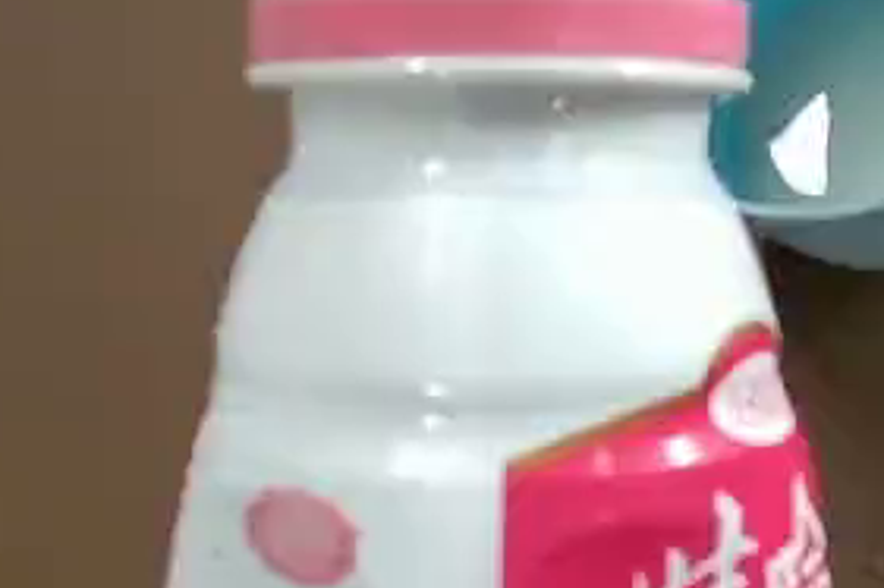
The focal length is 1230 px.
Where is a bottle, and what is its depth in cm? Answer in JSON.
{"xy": [498, 570], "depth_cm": 8.4}
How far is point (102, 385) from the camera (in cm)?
30.8
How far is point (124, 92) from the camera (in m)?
0.319
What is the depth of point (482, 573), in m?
0.084
